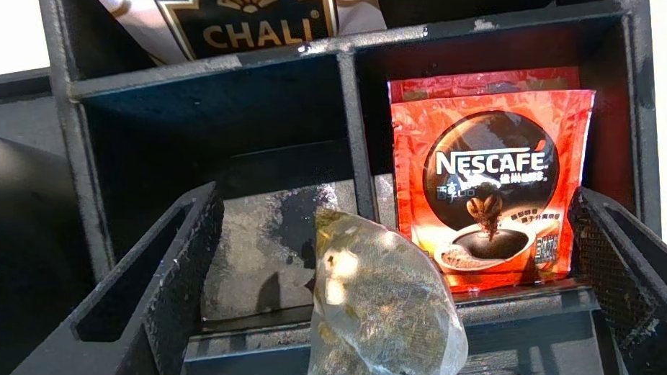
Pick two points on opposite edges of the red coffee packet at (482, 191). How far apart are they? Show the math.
Physical size ≈ 5.8 cm
Endpoints: (397, 196), (577, 187)
Size in pixels = √((577 − 397)² + (196 − 187)²) = 180 px
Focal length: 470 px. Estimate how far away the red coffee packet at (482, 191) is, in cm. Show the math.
Depth = focal length × physical size / size in pixels = 470 × 5.8 / 180 = 15.1 cm
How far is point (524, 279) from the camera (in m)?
0.160
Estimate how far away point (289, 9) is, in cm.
13.3
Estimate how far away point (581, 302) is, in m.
0.133
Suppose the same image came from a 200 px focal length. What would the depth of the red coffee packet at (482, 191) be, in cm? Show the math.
Depth = focal length × physical size / size in pixels = 200 × 5.8 / 180 = 6.4 cm
